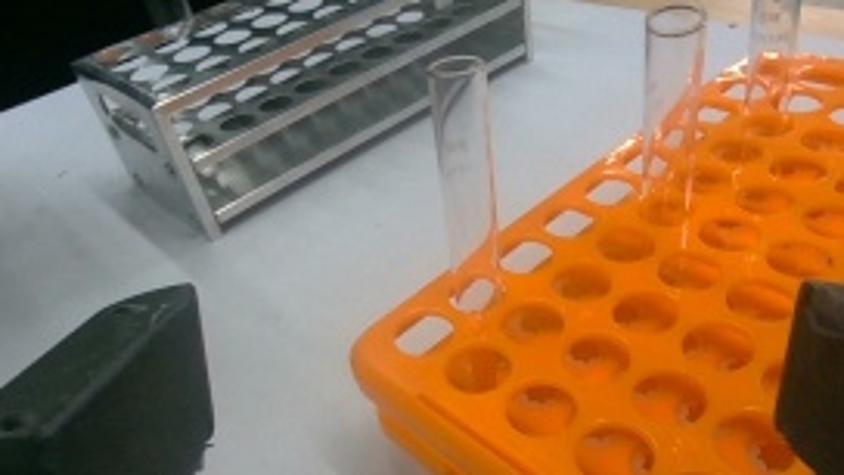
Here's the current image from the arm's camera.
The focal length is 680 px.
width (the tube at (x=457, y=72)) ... 0.5 in
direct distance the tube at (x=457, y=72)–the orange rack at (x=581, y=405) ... 3.5 in
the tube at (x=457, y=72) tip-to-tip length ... 2.9 in
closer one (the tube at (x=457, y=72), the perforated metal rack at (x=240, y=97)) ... the tube
